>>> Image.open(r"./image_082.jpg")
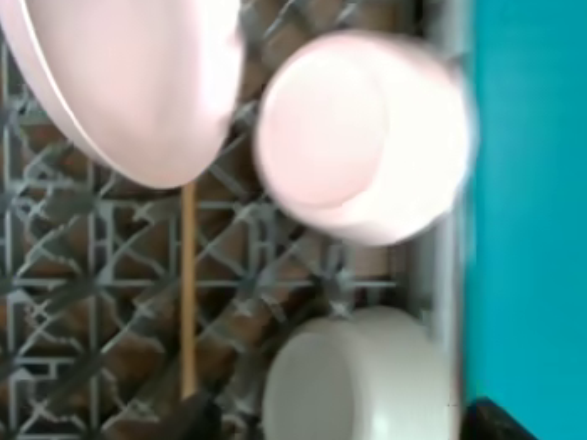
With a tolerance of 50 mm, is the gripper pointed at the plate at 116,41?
no
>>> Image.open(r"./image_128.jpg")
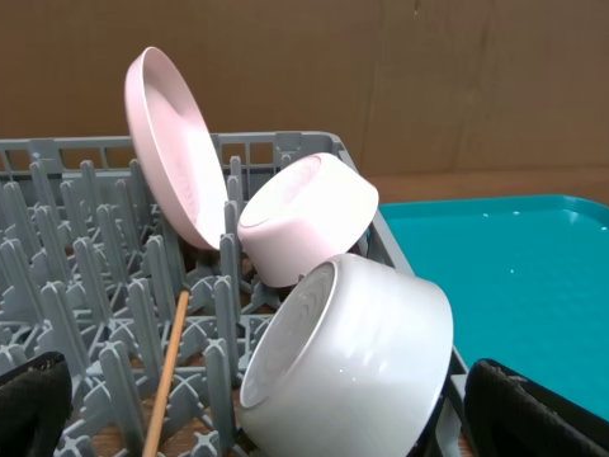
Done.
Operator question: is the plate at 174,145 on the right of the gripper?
no
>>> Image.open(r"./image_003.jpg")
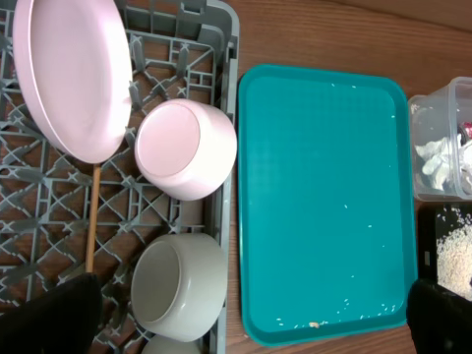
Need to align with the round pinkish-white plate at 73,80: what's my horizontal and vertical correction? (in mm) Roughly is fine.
left by 181 mm / up by 21 mm
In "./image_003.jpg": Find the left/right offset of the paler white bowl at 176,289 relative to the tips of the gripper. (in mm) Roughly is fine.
left by 76 mm
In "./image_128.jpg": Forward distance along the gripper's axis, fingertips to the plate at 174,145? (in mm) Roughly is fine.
about 325 mm
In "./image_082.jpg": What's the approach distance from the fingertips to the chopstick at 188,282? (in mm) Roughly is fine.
about 227 mm
